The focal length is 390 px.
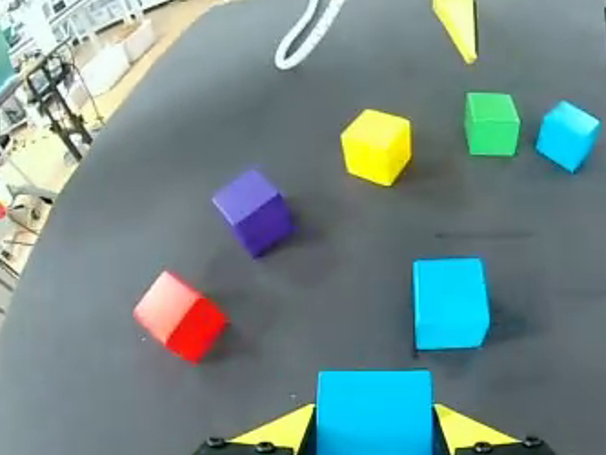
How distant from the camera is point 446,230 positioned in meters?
0.198

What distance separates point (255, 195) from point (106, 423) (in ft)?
0.505

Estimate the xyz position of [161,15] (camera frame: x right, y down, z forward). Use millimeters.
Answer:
(-1664, -2314, 3563)

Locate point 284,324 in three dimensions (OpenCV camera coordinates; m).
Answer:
(-0.010, 0.048, 0.187)

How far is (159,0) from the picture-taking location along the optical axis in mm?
3788

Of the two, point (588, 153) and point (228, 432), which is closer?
point (228, 432)

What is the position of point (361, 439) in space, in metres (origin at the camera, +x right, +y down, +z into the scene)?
(0.013, 0.052, 0.084)

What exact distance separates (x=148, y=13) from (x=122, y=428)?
490.3cm

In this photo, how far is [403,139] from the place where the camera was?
0.216 m

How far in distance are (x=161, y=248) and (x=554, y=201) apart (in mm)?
248

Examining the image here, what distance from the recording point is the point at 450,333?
0.145 metres

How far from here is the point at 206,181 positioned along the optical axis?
272 millimetres

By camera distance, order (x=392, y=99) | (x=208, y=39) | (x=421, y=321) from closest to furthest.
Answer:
(x=421, y=321) < (x=392, y=99) < (x=208, y=39)

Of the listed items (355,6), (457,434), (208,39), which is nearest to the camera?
(457,434)

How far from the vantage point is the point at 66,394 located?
7.68 inches

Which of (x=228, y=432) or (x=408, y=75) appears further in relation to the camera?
(x=408, y=75)

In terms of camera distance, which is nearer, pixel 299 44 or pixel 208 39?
pixel 299 44

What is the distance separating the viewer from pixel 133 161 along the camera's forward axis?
0.320m

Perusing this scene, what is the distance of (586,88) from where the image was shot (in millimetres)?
250

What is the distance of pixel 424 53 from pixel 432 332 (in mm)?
275

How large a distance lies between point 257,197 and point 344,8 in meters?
0.350

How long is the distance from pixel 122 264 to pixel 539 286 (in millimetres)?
255

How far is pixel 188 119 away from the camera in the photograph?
33.5 centimetres
